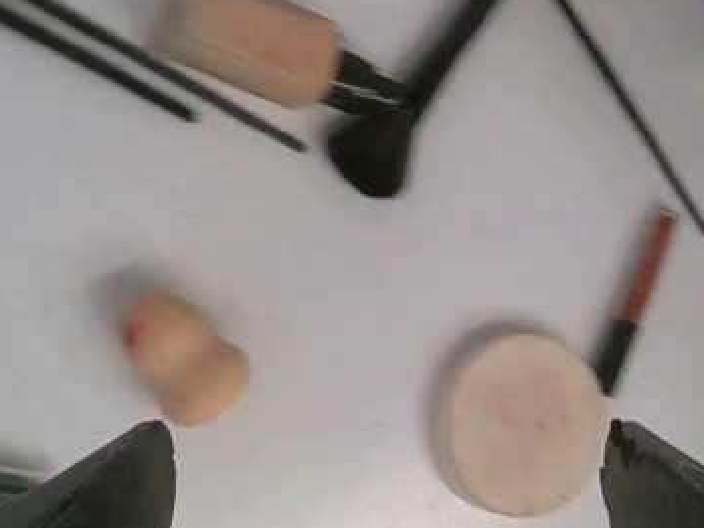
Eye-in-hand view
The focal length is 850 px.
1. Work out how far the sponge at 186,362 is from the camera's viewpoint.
12.4 inches
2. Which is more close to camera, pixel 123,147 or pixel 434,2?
pixel 123,147
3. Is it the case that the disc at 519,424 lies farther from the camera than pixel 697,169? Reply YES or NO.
NO
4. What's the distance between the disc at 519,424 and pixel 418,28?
7.4 inches
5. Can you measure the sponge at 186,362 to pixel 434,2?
8.0 inches
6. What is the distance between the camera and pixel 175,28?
12.9 inches
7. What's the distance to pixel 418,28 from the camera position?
15.6 inches
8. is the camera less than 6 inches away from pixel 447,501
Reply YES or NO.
NO
